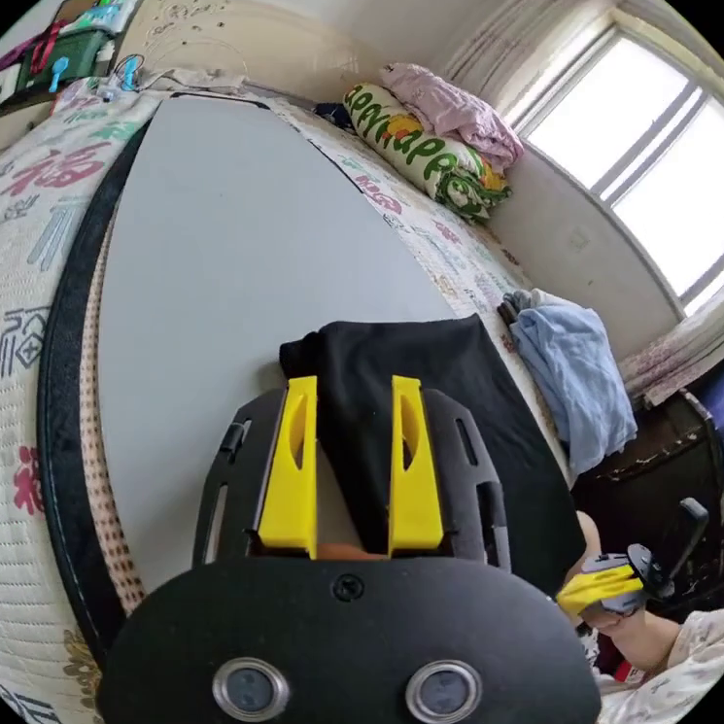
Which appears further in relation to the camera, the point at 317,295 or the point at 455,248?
the point at 455,248

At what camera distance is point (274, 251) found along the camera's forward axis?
0.389 meters

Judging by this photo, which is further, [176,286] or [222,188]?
[222,188]

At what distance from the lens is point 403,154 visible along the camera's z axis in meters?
1.367

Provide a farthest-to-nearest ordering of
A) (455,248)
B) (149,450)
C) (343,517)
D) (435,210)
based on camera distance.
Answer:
(435,210) > (455,248) > (343,517) > (149,450)

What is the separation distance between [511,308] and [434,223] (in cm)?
53.9

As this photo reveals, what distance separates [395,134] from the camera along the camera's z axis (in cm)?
138.1

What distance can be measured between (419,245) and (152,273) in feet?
2.304

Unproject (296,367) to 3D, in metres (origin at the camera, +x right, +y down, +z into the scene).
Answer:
(-0.067, 0.006, 0.278)

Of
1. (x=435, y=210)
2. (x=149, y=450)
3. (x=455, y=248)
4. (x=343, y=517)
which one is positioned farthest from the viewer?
(x=435, y=210)

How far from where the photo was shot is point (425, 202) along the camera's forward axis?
127.5cm

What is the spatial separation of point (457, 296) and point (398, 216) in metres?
0.372

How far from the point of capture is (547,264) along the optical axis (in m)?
1.576

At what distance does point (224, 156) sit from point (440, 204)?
1.397 metres

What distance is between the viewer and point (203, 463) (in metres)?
0.196

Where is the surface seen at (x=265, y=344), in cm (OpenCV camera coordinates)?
(-10.7, -2.0, 29.2)

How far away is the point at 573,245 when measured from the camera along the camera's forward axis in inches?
55.56

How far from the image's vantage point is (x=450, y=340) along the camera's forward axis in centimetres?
42.2

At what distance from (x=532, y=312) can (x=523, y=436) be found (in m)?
0.455

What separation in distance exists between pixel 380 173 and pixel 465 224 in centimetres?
67.7

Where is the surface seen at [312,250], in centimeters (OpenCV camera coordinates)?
(-8.3, -19.0, 43.8)

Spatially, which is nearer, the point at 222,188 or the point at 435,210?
the point at 222,188

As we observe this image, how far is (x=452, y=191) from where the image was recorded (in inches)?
56.71
